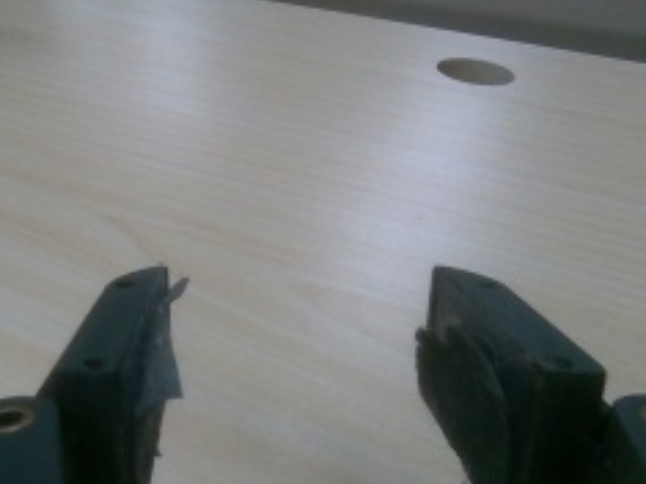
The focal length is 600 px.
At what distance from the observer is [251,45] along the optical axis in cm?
42.2

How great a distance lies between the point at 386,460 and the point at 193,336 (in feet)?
0.23

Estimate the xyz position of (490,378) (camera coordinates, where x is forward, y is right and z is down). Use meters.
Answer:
(0.084, 0.022, 0.019)

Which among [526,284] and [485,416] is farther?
[526,284]

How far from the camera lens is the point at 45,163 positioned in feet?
0.87

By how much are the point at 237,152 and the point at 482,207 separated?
116mm

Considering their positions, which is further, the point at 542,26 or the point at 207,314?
the point at 542,26

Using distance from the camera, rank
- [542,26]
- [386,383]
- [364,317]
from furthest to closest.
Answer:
1. [542,26]
2. [364,317]
3. [386,383]

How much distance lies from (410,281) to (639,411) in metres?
0.15

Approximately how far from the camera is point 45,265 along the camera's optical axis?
8.19 inches

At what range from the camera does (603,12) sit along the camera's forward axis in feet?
4.91

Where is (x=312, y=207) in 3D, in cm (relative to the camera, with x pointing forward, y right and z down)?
(25.9, -0.6, -1.5)

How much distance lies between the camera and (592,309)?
0.23m

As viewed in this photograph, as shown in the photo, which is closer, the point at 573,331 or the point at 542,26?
the point at 573,331

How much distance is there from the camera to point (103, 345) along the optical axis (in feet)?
0.23

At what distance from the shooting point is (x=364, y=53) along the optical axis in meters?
0.43

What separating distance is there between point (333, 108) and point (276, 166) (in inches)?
3.02

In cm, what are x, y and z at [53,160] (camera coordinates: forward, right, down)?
(26.8, -12.6, -3.8)

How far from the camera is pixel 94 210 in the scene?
0.24 meters

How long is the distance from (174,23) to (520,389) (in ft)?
1.42

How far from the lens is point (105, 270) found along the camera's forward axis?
20.9 centimetres

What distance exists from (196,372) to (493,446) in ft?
0.37

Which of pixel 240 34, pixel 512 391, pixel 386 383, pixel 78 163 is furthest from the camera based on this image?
pixel 240 34
